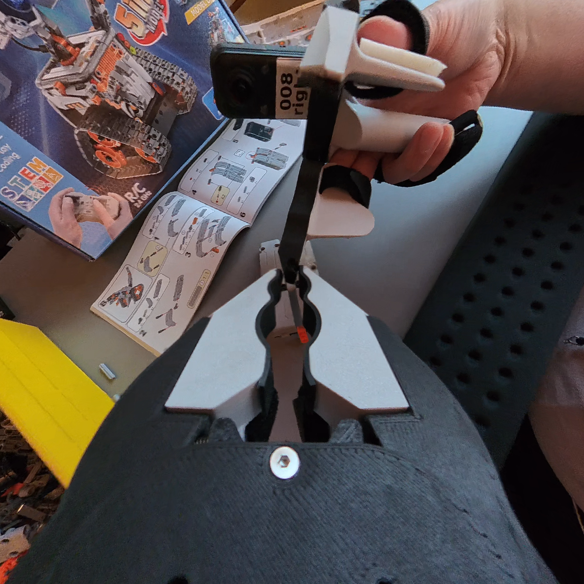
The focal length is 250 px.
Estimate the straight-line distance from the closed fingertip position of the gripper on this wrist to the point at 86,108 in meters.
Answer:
0.28

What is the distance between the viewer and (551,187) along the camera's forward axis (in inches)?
9.14

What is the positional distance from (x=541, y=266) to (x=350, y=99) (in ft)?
0.70

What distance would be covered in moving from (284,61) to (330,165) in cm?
8.3

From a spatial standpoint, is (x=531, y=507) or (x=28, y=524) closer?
(x=28, y=524)

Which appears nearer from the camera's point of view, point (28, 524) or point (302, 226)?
point (302, 226)

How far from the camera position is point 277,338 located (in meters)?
0.25

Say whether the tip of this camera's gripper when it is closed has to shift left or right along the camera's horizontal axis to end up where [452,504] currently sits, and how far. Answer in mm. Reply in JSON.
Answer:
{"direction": "right", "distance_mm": 30}

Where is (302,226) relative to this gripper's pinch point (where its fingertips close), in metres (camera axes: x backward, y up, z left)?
(0.011, 0.024, -0.007)

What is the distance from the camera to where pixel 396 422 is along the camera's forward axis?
6.1cm

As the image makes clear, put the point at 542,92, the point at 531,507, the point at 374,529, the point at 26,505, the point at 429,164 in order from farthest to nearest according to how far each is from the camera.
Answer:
the point at 531,507 → the point at 26,505 → the point at 542,92 → the point at 429,164 → the point at 374,529

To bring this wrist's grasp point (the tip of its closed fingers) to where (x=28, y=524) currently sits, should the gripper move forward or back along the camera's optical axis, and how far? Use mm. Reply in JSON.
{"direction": "forward", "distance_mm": 60}

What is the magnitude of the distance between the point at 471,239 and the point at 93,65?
39.9 cm

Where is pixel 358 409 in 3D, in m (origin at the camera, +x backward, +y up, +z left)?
(-0.063, -0.030, -0.017)

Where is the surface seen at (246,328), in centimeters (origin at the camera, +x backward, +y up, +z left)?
(-9.0, -1.4, 1.7)

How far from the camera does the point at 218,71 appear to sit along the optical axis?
179mm

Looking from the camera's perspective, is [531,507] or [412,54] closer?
[412,54]

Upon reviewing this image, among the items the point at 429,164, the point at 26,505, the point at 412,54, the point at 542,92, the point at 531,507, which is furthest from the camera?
the point at 531,507

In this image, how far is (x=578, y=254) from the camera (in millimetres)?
212

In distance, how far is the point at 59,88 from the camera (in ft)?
0.75

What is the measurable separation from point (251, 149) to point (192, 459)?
0.36 metres

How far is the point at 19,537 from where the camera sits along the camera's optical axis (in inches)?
8.08

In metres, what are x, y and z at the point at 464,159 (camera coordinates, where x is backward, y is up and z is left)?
(-0.277, 0.149, -0.194)

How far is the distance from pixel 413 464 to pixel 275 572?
0.03 m

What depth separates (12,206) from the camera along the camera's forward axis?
0.23m

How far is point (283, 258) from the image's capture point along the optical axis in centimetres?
14.8

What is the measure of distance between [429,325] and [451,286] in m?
0.04
